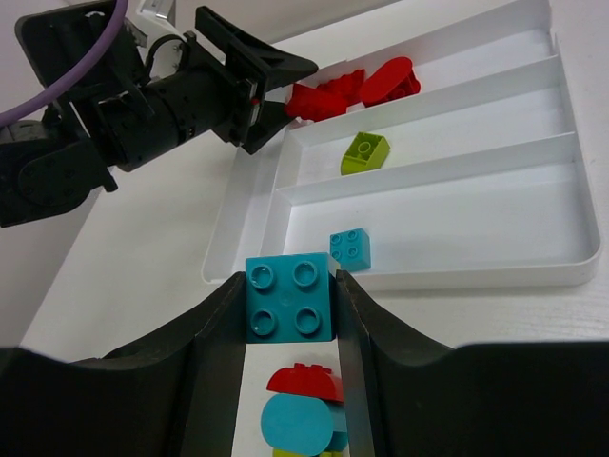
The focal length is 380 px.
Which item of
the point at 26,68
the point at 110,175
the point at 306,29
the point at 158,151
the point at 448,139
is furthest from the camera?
the point at 26,68

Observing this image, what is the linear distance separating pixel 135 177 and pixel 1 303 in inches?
12.41

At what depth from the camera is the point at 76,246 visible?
659 mm

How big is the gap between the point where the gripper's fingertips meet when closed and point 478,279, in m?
0.175

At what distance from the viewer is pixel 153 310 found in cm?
46.6

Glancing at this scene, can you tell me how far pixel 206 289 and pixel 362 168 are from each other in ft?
0.735

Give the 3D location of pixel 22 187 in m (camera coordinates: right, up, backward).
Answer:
(-0.191, 0.030, -0.249)

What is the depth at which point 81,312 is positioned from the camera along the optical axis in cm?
55.3

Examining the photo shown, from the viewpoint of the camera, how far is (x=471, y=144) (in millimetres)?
337

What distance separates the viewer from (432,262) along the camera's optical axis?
1.004 feet

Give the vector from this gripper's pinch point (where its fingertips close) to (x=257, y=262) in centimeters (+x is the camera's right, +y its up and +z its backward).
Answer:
(-1.3, 0.8, 1.2)

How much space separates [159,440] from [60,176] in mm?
260

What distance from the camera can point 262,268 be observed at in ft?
0.447

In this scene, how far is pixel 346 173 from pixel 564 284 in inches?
8.06

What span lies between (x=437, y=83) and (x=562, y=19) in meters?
0.120

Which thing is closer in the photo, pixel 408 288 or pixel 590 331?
pixel 590 331

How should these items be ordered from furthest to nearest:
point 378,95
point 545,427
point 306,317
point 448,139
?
point 378,95 > point 448,139 > point 306,317 > point 545,427

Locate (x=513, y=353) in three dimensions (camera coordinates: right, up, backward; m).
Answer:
(0.019, -0.011, -0.034)

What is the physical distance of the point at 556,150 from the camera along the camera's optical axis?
0.279 meters

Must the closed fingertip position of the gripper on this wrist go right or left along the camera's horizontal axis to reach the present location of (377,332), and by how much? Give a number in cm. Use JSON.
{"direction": "right", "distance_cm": 2.1}

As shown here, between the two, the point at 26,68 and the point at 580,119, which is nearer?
the point at 580,119

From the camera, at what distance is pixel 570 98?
0.274 m

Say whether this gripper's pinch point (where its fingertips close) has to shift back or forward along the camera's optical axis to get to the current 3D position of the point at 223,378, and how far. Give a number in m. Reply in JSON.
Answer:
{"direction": "back", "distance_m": 0.052}

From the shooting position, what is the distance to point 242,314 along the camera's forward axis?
0.405ft

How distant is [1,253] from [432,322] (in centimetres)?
71.5

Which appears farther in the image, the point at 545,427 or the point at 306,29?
the point at 306,29

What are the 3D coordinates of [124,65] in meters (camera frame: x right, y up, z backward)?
(-0.133, 0.121, -0.272)
